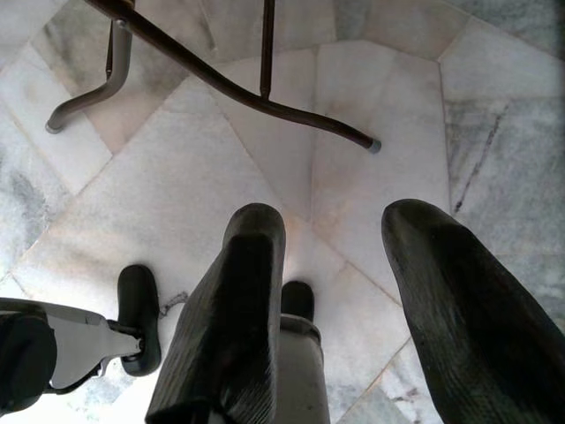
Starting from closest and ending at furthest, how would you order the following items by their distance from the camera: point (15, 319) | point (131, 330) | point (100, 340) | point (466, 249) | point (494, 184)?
point (466, 249) < point (15, 319) < point (100, 340) < point (131, 330) < point (494, 184)

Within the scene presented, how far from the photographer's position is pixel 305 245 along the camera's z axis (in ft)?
2.097

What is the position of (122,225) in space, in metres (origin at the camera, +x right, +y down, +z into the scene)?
(-0.296, 0.031, 0.659)

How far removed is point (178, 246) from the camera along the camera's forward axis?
0.648m

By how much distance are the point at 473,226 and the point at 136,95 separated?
67.0 centimetres

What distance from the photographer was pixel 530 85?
66.1 cm

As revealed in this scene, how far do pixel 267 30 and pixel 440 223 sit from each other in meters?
0.608

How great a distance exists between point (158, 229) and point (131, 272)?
0.292 feet

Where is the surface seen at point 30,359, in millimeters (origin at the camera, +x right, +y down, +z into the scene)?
(-228, 137, 325)

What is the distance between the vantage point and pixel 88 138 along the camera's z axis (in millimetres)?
686

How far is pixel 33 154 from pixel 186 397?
30.46 inches

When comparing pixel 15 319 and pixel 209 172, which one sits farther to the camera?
pixel 209 172

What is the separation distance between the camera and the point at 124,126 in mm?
683

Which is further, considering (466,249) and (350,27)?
(350,27)

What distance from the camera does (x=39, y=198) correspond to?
2.219 ft

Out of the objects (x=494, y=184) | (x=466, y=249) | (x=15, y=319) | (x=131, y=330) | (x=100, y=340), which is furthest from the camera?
(x=494, y=184)

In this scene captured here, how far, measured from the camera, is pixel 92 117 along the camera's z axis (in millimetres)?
691

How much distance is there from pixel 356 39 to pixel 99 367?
67.8 centimetres

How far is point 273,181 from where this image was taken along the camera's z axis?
0.654 metres

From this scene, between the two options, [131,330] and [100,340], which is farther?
[131,330]

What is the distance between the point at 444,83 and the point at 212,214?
0.493 metres

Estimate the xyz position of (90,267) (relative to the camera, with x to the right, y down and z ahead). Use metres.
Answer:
(-0.352, 0.107, 0.654)

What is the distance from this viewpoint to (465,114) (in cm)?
65.8
